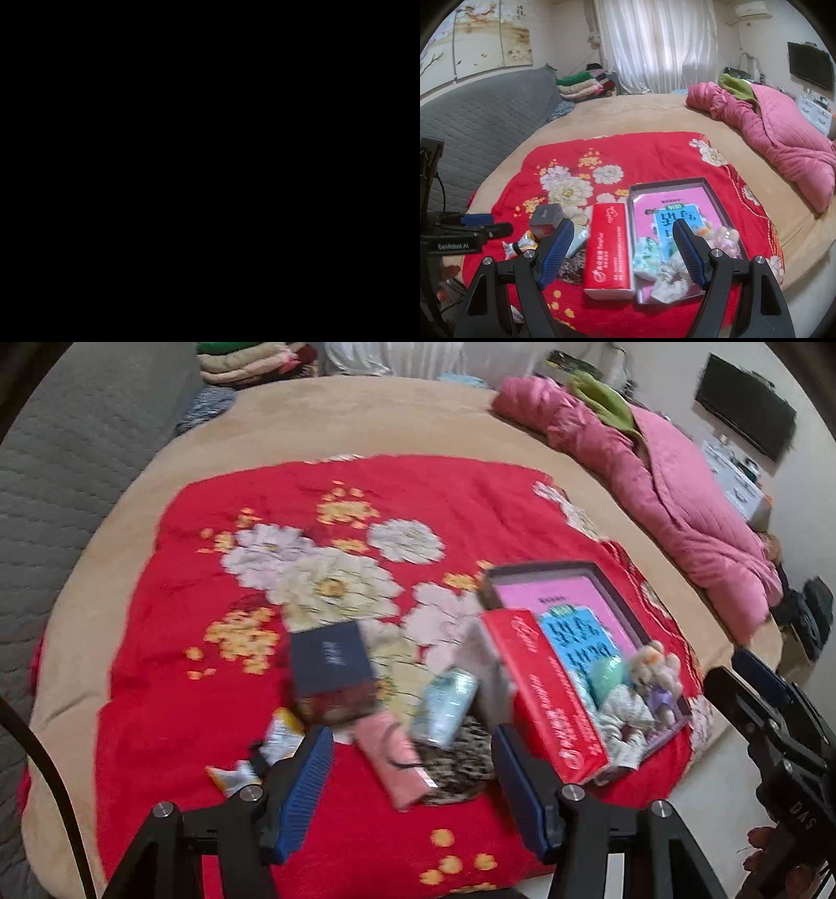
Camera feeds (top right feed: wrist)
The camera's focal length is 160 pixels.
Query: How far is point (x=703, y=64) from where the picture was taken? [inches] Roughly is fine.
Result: 84 inches
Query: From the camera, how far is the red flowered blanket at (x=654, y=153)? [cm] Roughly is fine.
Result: 60 centimeters
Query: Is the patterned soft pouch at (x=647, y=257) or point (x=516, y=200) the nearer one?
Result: the patterned soft pouch at (x=647, y=257)
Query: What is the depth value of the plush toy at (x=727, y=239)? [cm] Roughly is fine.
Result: 23 centimeters
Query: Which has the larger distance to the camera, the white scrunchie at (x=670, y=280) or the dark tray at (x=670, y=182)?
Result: the dark tray
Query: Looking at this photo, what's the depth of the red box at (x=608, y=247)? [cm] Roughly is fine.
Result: 24 centimeters
